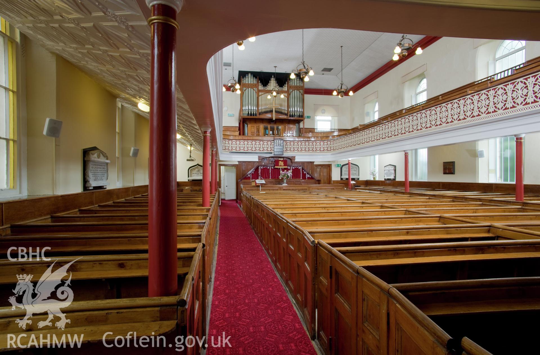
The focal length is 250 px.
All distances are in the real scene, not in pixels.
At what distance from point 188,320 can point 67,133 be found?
445cm

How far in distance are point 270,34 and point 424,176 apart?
9.83 m

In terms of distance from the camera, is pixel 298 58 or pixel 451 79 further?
pixel 298 58

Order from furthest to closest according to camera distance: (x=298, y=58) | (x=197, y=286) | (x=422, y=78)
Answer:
1. (x=298, y=58)
2. (x=422, y=78)
3. (x=197, y=286)

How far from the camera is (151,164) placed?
1.50 m

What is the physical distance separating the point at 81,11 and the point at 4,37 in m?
2.39

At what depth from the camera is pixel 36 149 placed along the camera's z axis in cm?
382

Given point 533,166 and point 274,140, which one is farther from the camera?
point 274,140

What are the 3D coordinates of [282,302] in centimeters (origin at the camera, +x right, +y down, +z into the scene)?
(15, 146, 294)

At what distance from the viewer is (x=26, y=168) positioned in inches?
146

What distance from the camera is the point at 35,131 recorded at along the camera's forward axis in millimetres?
3793

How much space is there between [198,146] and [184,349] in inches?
434

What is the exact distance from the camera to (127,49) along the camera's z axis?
8.95 ft

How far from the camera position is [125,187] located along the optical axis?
6.71 metres

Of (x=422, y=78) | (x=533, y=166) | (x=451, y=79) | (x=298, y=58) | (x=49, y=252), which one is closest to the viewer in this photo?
(x=49, y=252)

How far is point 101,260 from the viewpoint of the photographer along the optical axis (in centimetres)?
187

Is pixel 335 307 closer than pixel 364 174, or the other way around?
pixel 335 307

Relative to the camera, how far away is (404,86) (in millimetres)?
12328

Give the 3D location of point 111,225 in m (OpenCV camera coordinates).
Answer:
(-1.91, 0.58, 3.04)

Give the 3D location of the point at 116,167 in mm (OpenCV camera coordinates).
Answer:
(-3972, -262, 6527)

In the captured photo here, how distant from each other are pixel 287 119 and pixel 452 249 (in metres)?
14.2

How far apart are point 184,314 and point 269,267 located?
2.95m

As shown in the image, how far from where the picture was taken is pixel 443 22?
194 centimetres
